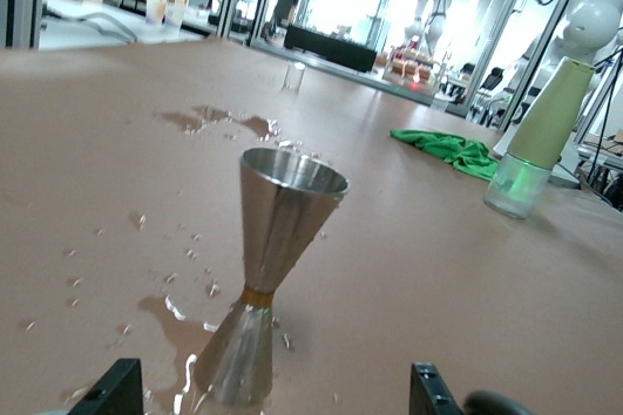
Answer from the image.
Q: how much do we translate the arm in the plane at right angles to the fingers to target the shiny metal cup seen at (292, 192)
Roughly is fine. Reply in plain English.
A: To aim the arm at the shiny metal cup, jog it 0.01 m right and 0.07 m up.
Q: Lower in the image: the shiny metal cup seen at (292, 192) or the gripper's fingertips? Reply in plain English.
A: The gripper's fingertips are lower in the image.
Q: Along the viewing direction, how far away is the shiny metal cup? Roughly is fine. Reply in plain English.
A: The shiny metal cup appears at a camera distance of 0.17 m.
